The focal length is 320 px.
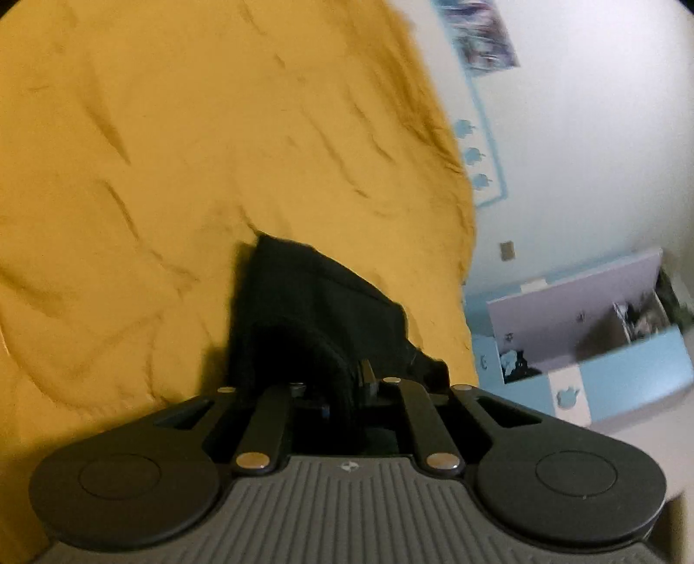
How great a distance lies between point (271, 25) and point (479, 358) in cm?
217.3

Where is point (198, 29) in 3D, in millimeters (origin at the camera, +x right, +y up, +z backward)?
(-145, 243, -204)

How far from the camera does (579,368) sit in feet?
5.420

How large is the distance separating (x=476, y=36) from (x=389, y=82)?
0.769m

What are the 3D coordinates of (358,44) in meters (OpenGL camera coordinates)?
(0.011, 0.898, -0.947)

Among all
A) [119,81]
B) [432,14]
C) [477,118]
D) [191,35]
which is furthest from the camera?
[477,118]

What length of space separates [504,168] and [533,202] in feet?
1.087

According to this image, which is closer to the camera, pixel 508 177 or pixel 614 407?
pixel 614 407

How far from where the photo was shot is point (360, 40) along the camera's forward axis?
0.948 metres

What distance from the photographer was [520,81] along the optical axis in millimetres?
1420

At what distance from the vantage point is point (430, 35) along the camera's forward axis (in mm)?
1302

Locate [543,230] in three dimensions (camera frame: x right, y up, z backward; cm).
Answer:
(134.0, 42.8, -202.6)

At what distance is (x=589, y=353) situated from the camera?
218.9 centimetres

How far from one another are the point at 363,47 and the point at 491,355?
6.408ft

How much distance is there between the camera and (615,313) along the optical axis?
5.887ft

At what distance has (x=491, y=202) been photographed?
1.967m

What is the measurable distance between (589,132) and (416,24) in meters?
1.256

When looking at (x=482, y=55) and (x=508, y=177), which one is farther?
(x=508, y=177)

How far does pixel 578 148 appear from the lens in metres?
1.592

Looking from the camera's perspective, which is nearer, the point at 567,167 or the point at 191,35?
the point at 191,35

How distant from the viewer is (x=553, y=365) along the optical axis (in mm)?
2308

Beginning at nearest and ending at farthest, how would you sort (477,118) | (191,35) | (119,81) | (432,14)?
(119,81) < (191,35) < (432,14) < (477,118)

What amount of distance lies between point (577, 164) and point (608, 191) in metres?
0.337
